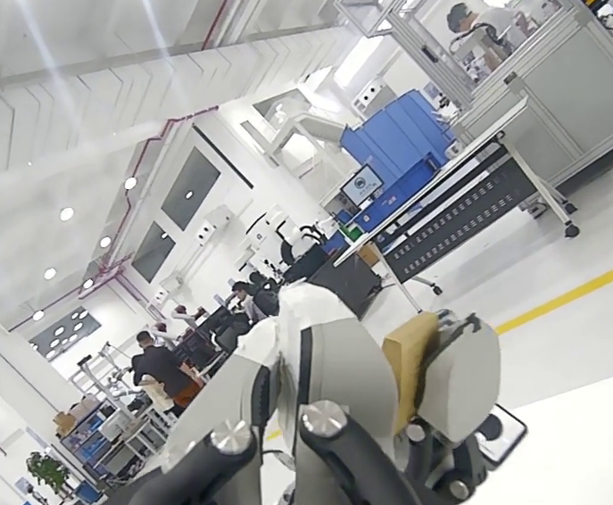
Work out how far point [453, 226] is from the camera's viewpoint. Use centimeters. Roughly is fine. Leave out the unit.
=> 288
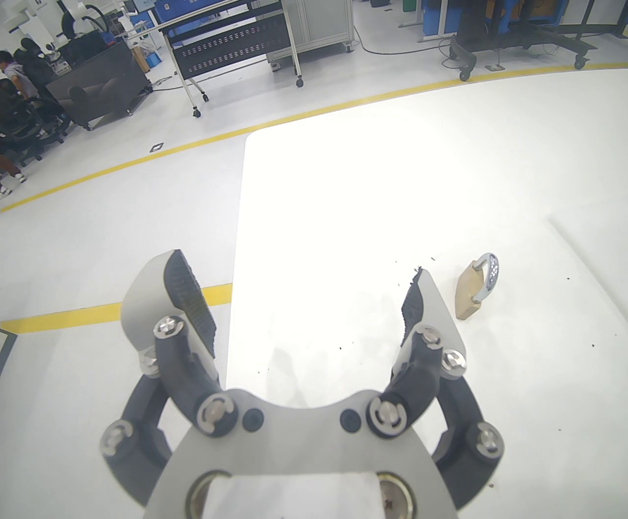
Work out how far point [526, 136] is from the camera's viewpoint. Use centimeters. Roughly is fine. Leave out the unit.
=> 31
